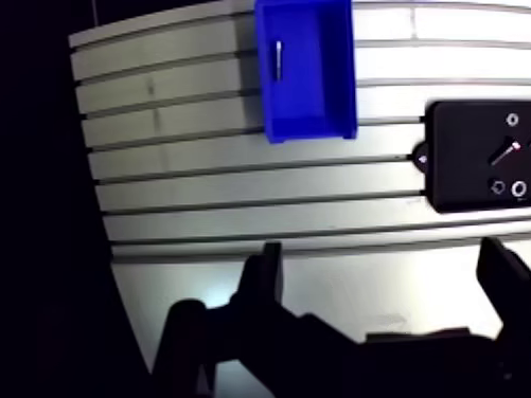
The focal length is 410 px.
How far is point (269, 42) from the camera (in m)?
0.467
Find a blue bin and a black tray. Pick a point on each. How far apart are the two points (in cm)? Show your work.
Blue bin: at (310, 125), depth ≈ 48.9 cm
Black tray: at (454, 136), depth ≈ 50.4 cm
Difference in the image plane ≈ 18.8 cm
Depth difference = 50.4 - 48.9 = 1.5 cm
Distance = √(difference in the image plane² + depth difference²) = √(18.8² + 1.5²) = 18.9 cm
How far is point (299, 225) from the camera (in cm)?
55.9
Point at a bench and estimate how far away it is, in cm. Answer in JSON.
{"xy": [235, 180], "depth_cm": 53.9}
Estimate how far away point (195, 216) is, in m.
0.558
